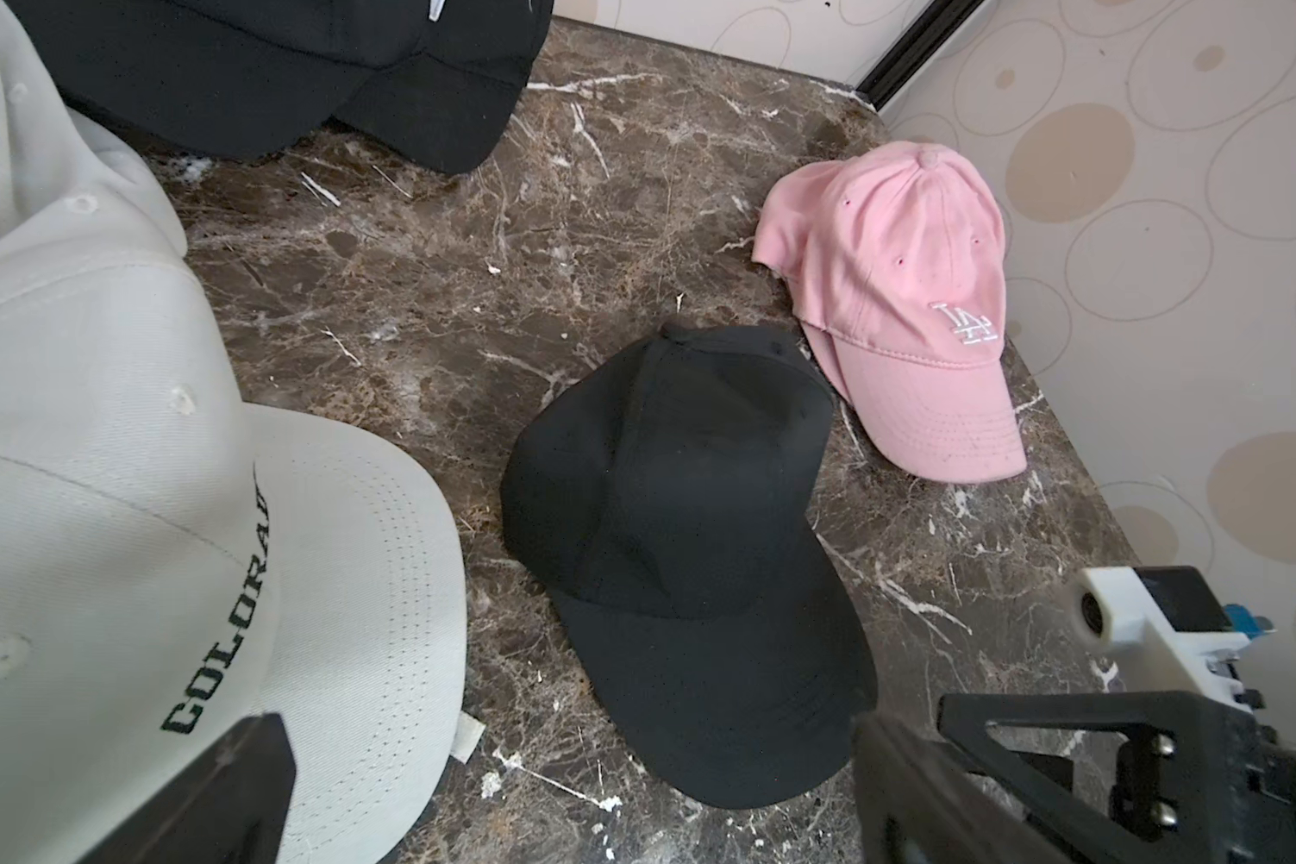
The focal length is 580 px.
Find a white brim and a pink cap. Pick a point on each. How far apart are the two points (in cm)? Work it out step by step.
White brim: pixel (363, 686), depth ≈ 22.5 cm
Pink cap: pixel (880, 230), depth ≈ 41.6 cm
Difference in the image plane ≈ 37.7 cm
Depth difference = 41.6 − 22.5 = 19.1 cm
Straight-line distance = √(difference in the image plane² + depth difference²) = √(37.7² + 19.1²) = 42.3 cm
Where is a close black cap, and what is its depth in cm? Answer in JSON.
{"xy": [662, 471], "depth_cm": 24.6}
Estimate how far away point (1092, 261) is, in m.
0.578
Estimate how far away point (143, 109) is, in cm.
26.0
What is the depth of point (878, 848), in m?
0.088
